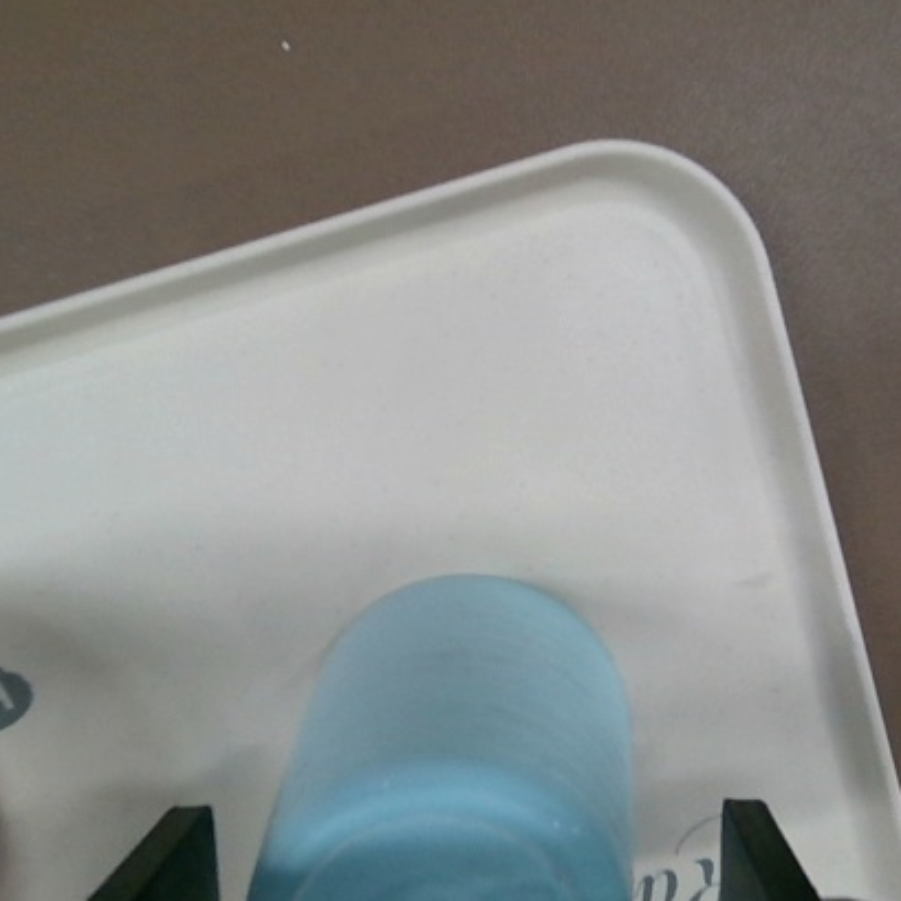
In end-effector coordinates, the vertical delta from the gripper's pointing axis to the tray seen at x=120, y=503 is 2.3 inches up.
The side-to-side move that centers the gripper on the tray seen at x=120, y=503 is 3.2 inches to the left.
The approach depth from the fingertips to the tray seen at x=120, y=503 is about 1.3 inches.
The range from the camera to the light blue cup seen at x=443, y=871 is 4.6 inches.
